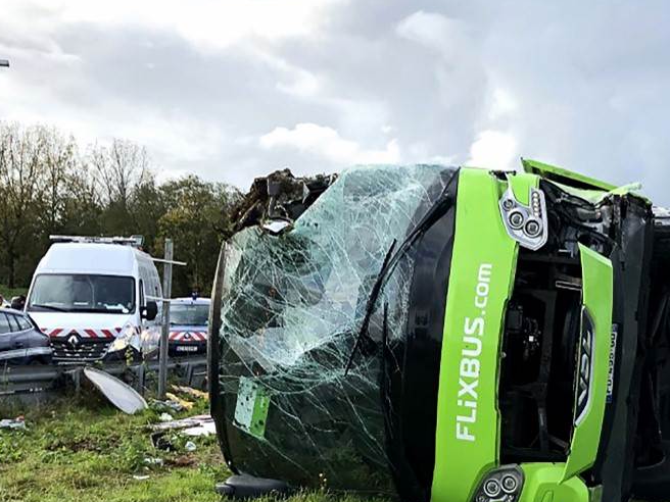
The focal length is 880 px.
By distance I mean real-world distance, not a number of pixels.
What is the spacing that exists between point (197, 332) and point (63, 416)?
7.60 meters

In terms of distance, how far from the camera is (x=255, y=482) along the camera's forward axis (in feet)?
17.8

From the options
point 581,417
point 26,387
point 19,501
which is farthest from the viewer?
point 26,387

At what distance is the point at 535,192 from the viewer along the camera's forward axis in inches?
190

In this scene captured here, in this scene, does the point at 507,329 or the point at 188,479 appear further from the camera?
the point at 188,479

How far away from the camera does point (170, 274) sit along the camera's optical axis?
1118 cm

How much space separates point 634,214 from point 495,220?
80 centimetres

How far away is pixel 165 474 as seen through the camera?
6511 mm

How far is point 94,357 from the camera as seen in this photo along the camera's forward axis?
47.2ft

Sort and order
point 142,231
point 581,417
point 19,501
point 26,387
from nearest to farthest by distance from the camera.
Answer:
point 581,417
point 19,501
point 26,387
point 142,231

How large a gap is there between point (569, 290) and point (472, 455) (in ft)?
3.36

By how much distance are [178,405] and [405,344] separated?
21.2 feet

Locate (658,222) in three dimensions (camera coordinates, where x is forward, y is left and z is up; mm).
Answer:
(6033, -2194, 191)

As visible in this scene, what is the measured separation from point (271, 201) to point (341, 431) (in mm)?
1485

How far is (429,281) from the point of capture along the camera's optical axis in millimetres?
4745

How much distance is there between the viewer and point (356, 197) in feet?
17.2

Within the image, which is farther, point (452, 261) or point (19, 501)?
point (19, 501)

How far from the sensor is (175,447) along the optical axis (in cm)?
754

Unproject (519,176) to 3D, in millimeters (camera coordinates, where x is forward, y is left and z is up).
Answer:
(4972, -1034, 421)

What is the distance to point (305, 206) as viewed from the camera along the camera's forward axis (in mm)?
5485

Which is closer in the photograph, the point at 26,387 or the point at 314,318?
the point at 314,318

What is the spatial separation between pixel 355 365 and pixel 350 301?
1.18ft

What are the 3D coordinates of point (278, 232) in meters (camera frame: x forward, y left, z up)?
(5.28, 0.34, 0.11)
